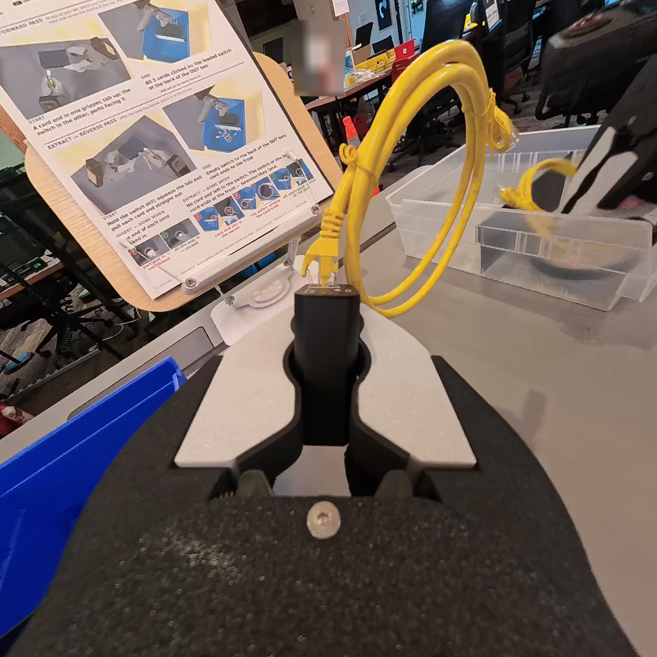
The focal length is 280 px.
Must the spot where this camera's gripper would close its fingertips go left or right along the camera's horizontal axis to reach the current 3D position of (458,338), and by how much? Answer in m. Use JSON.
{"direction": "right", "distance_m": 0.148}

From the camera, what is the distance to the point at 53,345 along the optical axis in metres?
2.593

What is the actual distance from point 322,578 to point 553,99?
2297 millimetres

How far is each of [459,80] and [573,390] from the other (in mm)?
255

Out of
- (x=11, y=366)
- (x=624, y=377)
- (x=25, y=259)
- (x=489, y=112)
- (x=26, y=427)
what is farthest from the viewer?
(x=11, y=366)

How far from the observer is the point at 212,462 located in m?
0.062

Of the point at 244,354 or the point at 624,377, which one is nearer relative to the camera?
the point at 244,354

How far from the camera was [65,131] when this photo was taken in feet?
1.029

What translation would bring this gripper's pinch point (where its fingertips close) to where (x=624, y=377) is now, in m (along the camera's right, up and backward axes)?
(0.249, -0.050, -0.087)

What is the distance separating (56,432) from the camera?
0.269 metres

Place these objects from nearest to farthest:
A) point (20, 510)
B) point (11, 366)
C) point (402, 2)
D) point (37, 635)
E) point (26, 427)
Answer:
point (37, 635) < point (20, 510) < point (26, 427) < point (11, 366) < point (402, 2)

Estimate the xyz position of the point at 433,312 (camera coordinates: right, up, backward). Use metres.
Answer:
(0.135, 0.020, -0.353)

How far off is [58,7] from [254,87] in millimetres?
221

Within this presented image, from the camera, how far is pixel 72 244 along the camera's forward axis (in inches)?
52.74

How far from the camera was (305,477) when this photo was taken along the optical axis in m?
0.260

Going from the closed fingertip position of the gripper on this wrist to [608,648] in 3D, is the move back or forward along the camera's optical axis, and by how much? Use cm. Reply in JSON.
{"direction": "back", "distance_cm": 10.4}

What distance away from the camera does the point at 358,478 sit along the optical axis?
0.796 feet

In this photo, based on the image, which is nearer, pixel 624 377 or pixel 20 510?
pixel 624 377

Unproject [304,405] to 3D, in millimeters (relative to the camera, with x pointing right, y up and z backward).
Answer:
(-8, -26, -92)

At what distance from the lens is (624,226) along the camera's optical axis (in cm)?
21.5

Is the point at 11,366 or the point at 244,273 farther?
the point at 11,366

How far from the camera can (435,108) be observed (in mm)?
2305

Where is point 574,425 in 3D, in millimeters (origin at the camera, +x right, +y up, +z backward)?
(195, -77, -218)

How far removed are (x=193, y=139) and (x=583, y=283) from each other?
1.552 feet

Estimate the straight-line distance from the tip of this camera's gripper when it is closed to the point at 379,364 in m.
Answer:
0.060

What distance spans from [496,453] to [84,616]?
7.8 centimetres

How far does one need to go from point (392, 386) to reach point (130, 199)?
0.399m
